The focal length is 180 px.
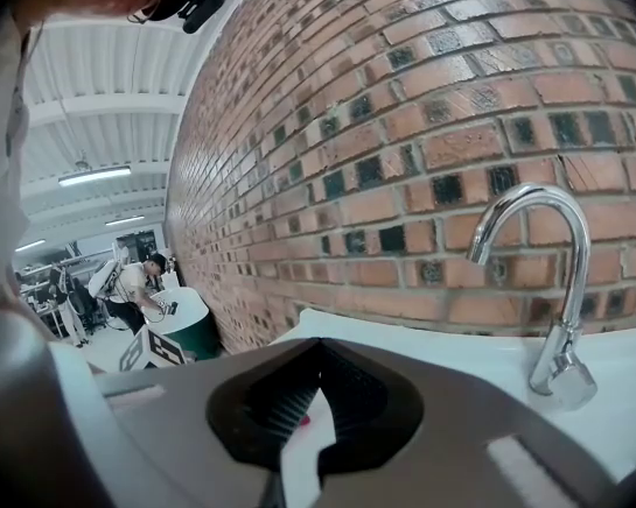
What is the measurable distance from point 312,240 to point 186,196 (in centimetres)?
158.4

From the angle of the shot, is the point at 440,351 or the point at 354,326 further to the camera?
the point at 354,326

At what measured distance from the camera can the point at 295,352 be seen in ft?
0.284

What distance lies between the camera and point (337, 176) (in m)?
0.325

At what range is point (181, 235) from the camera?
1984 millimetres

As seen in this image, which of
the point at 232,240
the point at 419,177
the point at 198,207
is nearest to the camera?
the point at 419,177

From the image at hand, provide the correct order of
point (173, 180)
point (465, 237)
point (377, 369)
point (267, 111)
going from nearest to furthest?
point (377, 369) < point (465, 237) < point (267, 111) < point (173, 180)

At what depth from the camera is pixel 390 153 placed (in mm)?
250

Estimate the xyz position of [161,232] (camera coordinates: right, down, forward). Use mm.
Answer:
(-4642, -642, 4221)

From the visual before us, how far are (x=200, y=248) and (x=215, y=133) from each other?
2.984ft

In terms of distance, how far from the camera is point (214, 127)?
0.685m

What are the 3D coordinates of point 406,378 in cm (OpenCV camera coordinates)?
(3.6, 5.0, 5.8)

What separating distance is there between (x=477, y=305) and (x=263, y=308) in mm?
685

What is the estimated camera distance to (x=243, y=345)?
1085 millimetres

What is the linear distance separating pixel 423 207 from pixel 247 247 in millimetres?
591

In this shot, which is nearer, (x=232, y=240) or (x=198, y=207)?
(x=232, y=240)

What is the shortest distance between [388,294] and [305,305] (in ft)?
0.835

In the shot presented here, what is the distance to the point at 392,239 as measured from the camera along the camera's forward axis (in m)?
0.284

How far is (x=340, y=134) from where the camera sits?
0.297m

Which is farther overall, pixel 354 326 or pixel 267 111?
pixel 267 111

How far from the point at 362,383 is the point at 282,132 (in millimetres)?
502

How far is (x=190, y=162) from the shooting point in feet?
3.536

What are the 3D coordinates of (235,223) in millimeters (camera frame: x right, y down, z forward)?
(-342, -128, 684)
